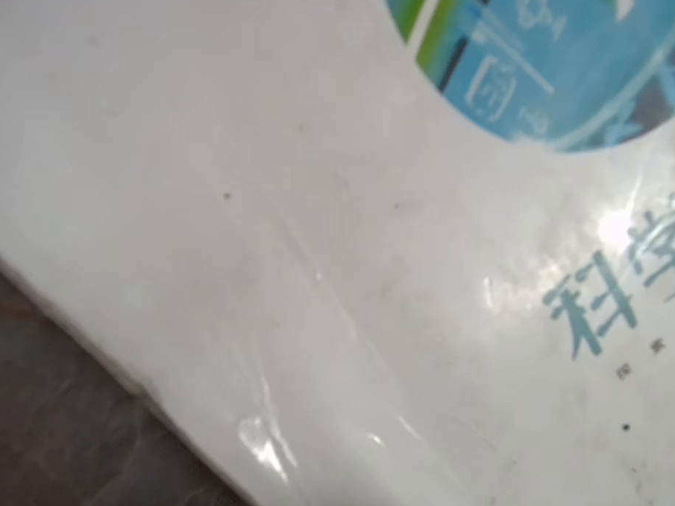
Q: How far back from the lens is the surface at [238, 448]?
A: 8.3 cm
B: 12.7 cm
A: A
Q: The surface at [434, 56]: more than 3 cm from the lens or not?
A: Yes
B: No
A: A
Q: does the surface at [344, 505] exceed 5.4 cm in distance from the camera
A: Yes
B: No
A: A
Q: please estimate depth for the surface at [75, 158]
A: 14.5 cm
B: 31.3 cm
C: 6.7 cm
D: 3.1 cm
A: C
